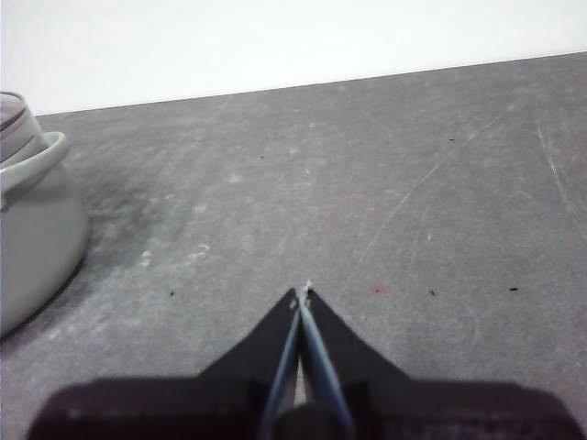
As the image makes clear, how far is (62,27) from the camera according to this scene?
730 mm

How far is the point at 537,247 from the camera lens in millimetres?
303

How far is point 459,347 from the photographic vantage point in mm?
244

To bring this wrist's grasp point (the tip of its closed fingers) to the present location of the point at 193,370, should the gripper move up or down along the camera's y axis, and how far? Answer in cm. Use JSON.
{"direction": "down", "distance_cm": 6.9}

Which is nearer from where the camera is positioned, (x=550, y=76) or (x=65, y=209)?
(x=65, y=209)

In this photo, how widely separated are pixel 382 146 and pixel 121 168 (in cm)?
33.7

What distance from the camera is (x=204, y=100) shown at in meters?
0.747

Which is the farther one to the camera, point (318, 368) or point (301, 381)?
point (301, 381)

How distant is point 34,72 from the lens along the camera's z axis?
0.783 metres

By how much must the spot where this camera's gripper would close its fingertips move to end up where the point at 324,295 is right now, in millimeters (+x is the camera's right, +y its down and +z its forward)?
(17, 29, 161)

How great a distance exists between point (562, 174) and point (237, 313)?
31.4cm

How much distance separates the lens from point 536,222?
0.327 meters

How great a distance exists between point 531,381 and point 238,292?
19.5cm

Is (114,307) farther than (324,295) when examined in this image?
Yes

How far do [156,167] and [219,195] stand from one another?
0.446ft

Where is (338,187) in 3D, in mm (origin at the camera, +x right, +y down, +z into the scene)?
(39, -32, 420)

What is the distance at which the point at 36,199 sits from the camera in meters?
0.291

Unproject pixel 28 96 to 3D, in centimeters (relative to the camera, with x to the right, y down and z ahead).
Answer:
(-53.3, -23.9, 81.3)

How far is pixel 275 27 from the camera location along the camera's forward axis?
0.696 meters

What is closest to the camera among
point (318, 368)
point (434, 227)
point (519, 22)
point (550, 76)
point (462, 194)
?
point (318, 368)

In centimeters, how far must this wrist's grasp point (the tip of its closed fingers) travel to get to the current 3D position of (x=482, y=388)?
8.1

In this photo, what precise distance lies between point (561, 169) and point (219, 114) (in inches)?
19.04

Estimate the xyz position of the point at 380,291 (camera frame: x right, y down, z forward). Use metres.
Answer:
(0.056, 0.051, 0.291)

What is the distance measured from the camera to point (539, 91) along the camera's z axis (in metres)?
0.545

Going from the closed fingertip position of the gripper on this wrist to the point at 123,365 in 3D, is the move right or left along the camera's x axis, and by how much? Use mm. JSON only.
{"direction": "left", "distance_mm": 115}

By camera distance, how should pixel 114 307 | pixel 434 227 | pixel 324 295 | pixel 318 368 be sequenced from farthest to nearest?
pixel 434 227 > pixel 114 307 > pixel 324 295 > pixel 318 368

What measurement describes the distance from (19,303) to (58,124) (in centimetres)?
57.1
